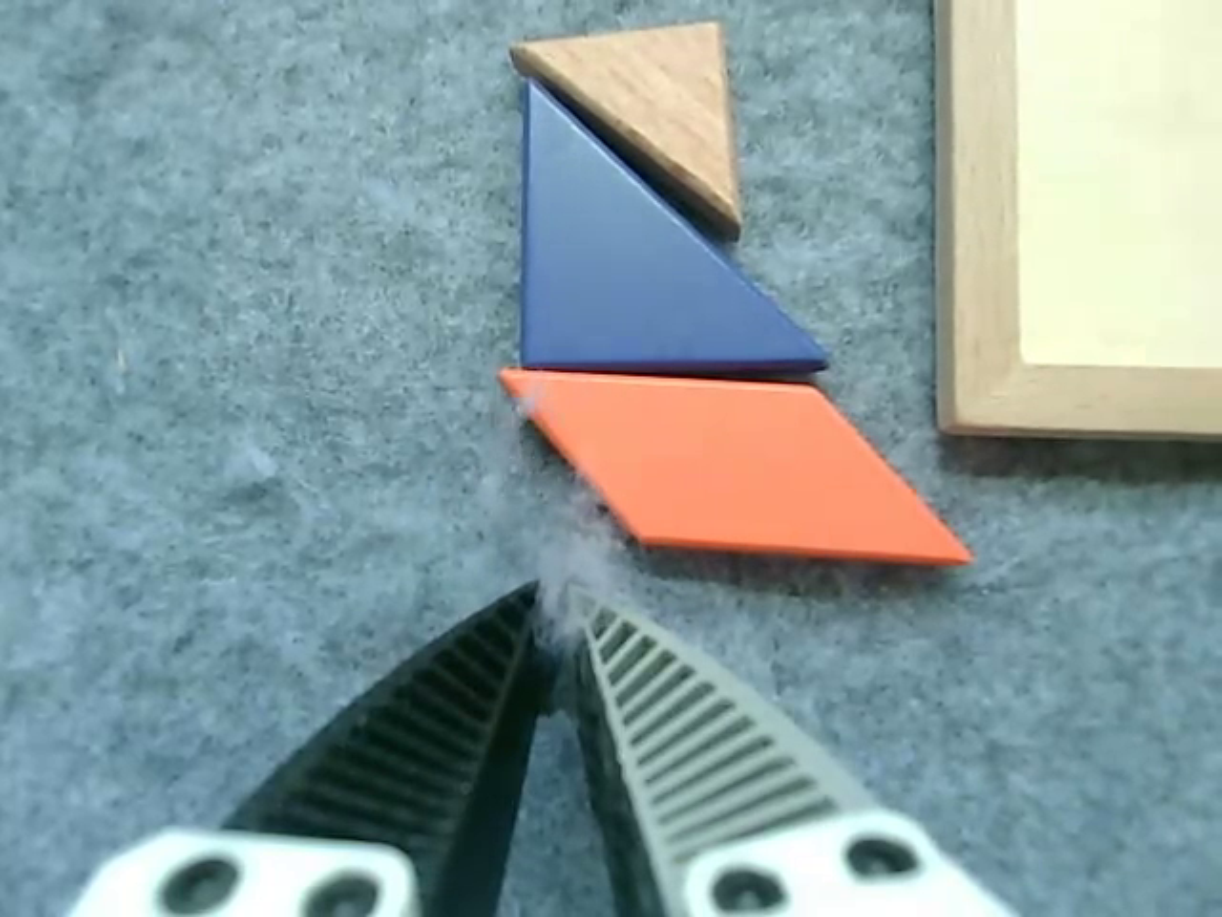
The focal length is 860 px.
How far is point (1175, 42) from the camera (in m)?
0.135
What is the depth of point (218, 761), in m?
0.133
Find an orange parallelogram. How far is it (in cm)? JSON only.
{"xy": [737, 469], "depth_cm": 12.5}
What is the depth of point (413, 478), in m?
0.137
